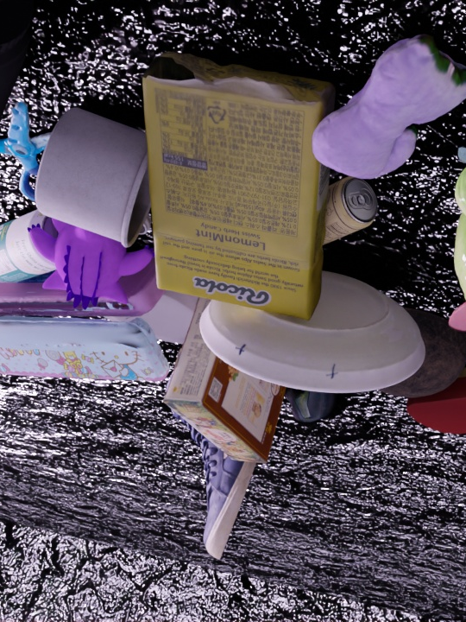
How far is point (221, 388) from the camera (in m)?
0.722
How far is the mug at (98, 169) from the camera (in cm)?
58.0
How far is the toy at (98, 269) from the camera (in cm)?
65.6
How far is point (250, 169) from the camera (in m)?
0.519
